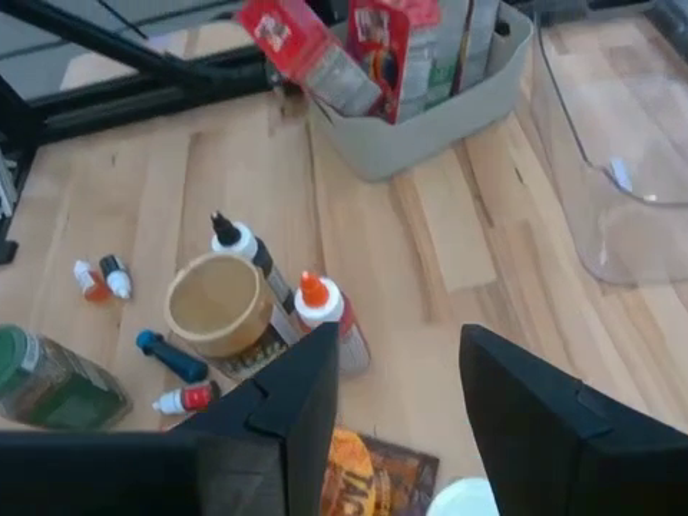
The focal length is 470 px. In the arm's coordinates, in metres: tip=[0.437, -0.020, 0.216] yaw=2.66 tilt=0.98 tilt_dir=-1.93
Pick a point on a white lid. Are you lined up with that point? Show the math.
White lid: at (465, 492)
Where the gripper would land, going straight down: (443, 493)
Error right in the picture ≈ 0.011 m
Error up in the picture ≈ -0.015 m
Picture right, in the arm's axes = (cos(yaw), sin(yaw)) = (cos(2.66), sin(2.66)) = (-0.886, 0.463)
Picture up, in the arm's axes = (-sin(yaw), cos(yaw)) = (-0.463, -0.886)
Move = error right * picture right + error up * picture up = 0.011 * (-0.886, 0.463) + (-0.015) * (-0.463, -0.886) = (-0.003, 0.018) m
New position = tip + move = (0.437, -0.020) + (-0.003, 0.018) = (0.434, -0.002) m
Length of the move = sqrt((-0.003)^2 + 0.018^2) = 0.018 m
Lined up (within 0.02 m)? 0.018 < 0.02, so yes
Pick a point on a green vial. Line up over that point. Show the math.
Green vial: at (45, 386)
Where the gripper would land, going straight down: (443, 493)
Error right in the picture ≈ -0.236 m
Error up in the picture ≈ 0.052 m
Picture right, in the arm's axes = (cos(yaw), sin(yaw)) = (cos(2.66), sin(2.66)) = (-0.886, 0.463)
Picture up, in the arm's axes = (-sin(yaw), cos(yaw)) = (-0.463, -0.886)
Move = error right * picture right + error up * picture up = -0.236 * (-0.886, 0.463) + 0.052 * (-0.463, -0.886) = (0.185, -0.155) m
New position = tip + move = (0.437, -0.020) + (0.185, -0.155) = (0.622, -0.175) m
Length of the move = sqrt(0.185^2 + (-0.155)^2) = 0.241 m
Lined up before moving (within 0.02 m)? 0.241 >= 0.02, so no
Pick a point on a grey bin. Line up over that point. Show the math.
Grey bin: at (383, 148)
Where the gripper would land, going straight down: (443, 493)
Error right in the picture ≈ -0.027 m
Error up in the picture ≈ 0.280 m
Picture right, in the arm's axes = (cos(yaw), sin(yaw)) = (cos(2.66), sin(2.66)) = (-0.886, 0.463)
Picture up, in the arm's axes = (-sin(yaw), cos(yaw)) = (-0.463, -0.886)
Move = error right * picture right + error up * picture up = -0.027 * (-0.886, 0.463) + 0.280 * (-0.463, -0.886) = (-0.106, -0.261) m
New position = tip + move = (0.437, -0.020) + (-0.106, -0.261) = (0.331, -0.281) m
Length of the move = sqrt((-0.106)^2 + (-0.261)^2) = 0.282 m
Lined up before moving (within 0.02 m)? 0.282 >= 0.02, so no
